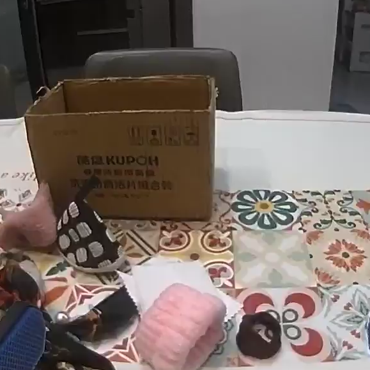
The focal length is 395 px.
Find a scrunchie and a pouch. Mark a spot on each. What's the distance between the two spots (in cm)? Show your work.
Scrunchie: pixel (260, 335), depth ≈ 35.7 cm
Pouch: pixel (87, 238), depth ≈ 41.6 cm
Difference across the image ≈ 20.1 cm
Depth difference = 41.6 − 35.7 = 5.9 cm
Straight-line distance = √(difference across the image² + depth difference²) = √(20.1² + 5.9²) = 20.9 cm
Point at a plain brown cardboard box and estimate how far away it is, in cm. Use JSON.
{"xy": [129, 158], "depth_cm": 46.0}
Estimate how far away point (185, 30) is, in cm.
151.1
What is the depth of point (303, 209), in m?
0.53
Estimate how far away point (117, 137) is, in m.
0.45
